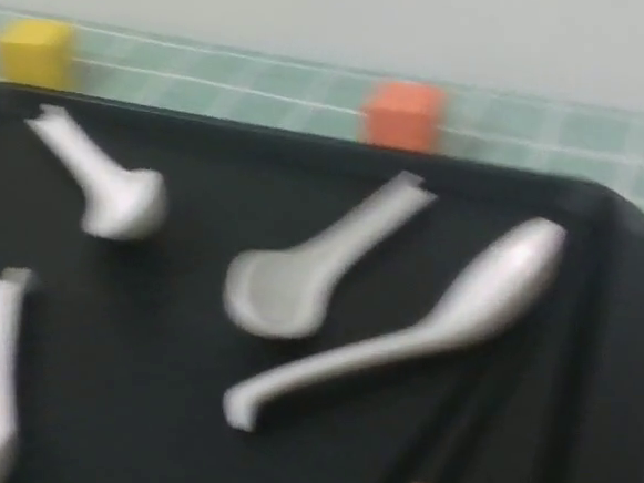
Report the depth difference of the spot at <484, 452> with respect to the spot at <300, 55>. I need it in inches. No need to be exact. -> -10 inches
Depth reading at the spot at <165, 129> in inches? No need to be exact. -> 21 inches
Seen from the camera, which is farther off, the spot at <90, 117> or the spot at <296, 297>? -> The spot at <90, 117>
